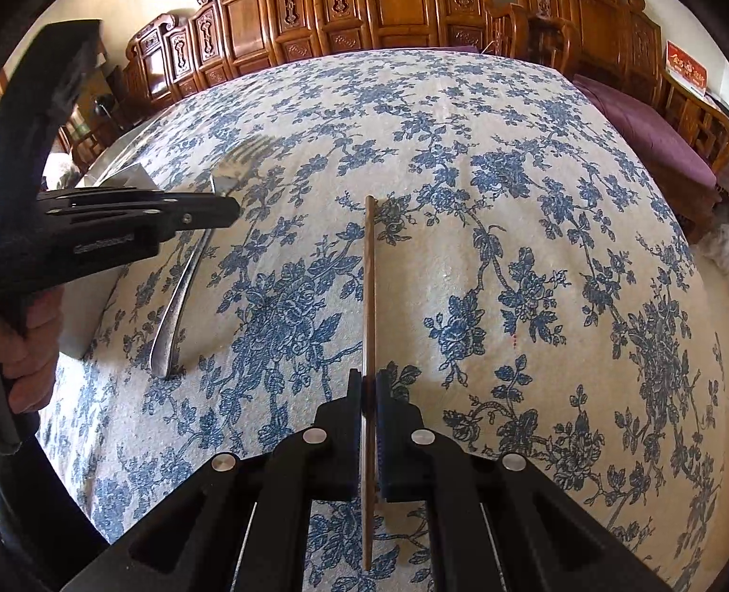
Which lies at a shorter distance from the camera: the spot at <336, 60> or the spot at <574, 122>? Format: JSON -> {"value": "spot at <574, 122>"}
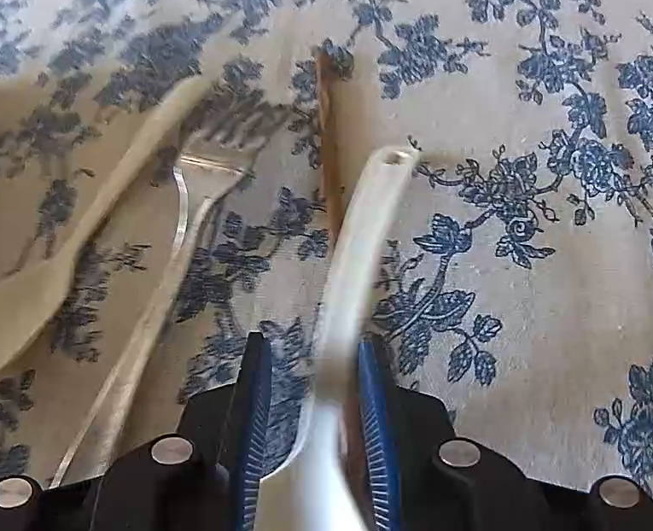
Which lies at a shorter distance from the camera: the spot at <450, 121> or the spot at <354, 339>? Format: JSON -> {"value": "spot at <354, 339>"}
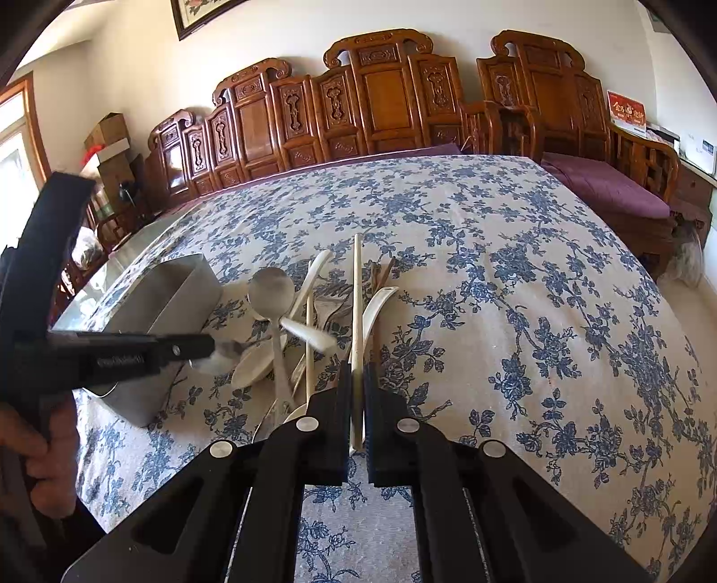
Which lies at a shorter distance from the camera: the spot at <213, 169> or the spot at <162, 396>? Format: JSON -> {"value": "spot at <162, 396>"}
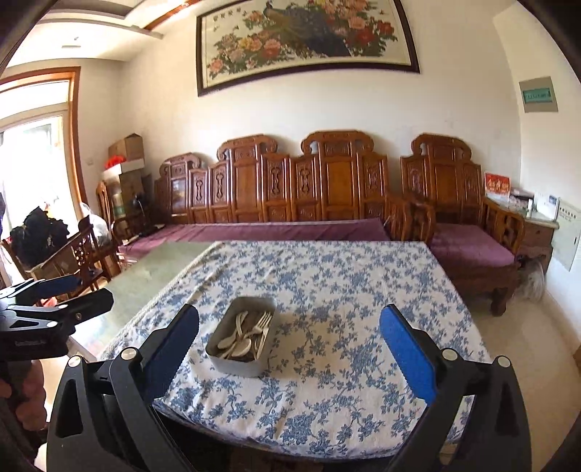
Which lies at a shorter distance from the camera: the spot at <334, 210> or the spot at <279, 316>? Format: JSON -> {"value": "spot at <279, 316>"}
